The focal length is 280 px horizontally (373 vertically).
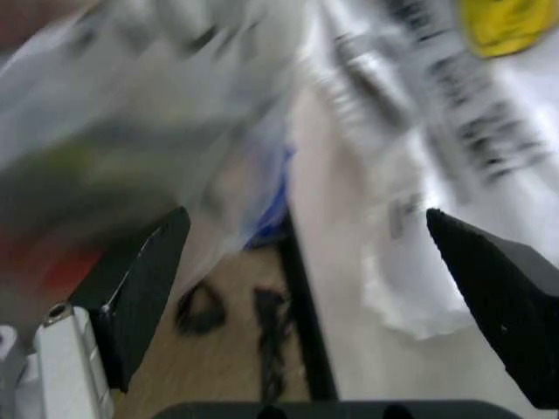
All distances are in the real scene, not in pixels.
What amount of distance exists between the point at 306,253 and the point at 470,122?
0.850ft

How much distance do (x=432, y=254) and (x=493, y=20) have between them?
15.6cm

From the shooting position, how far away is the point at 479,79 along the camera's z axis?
0.717 feet

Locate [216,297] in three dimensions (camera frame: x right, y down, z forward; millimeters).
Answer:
(-85, 88, 391)

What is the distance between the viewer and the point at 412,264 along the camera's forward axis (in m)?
0.211

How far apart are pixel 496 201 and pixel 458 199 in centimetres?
2.6

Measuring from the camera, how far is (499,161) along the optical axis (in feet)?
0.607

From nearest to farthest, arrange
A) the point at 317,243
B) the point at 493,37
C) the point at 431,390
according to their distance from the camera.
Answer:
the point at 493,37
the point at 431,390
the point at 317,243

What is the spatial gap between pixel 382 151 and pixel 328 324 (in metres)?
0.189

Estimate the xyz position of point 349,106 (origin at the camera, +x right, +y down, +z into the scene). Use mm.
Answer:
(84, -92, 326)

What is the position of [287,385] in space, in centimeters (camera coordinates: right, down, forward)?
(1.4, 17.8, 38.6)

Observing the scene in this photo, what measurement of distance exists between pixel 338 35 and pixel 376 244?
19.0 centimetres

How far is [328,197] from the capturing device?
1.305ft

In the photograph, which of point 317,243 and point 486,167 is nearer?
point 486,167

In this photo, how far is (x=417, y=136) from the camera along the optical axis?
0.861 feet

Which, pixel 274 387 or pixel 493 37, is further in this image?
pixel 274 387

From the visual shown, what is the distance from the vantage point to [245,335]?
388 millimetres

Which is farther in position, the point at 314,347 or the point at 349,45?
the point at 314,347

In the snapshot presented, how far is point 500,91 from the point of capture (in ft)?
0.656

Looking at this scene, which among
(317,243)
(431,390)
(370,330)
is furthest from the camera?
(317,243)

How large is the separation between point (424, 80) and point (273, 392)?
32.8 centimetres

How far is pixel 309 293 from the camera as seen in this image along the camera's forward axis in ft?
1.360

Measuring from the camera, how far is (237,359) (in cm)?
36.8
